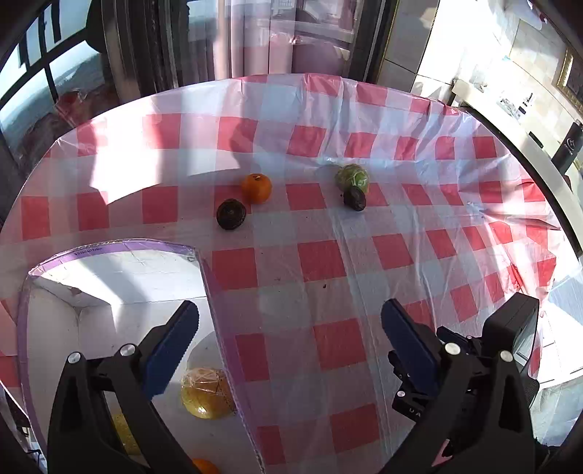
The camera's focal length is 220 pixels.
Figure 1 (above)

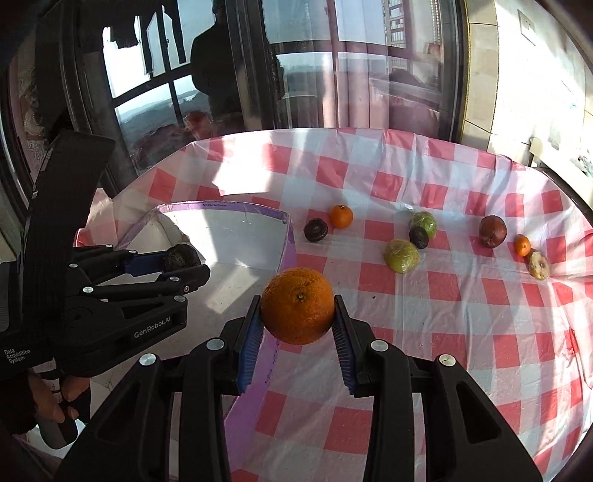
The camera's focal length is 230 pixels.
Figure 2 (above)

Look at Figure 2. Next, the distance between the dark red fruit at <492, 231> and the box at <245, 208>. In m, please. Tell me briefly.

Just about 0.435 m.

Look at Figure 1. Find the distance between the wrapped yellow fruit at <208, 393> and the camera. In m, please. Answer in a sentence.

That's 0.169 m.

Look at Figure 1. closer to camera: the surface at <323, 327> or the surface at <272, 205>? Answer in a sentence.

I'd say the surface at <323, 327>.

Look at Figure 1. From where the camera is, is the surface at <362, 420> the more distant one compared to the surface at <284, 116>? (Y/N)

N

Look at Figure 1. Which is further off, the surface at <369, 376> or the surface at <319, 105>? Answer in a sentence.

That's the surface at <319, 105>.

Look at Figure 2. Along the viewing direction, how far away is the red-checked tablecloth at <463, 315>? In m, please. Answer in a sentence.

It's roughly 0.260 m from the lens.

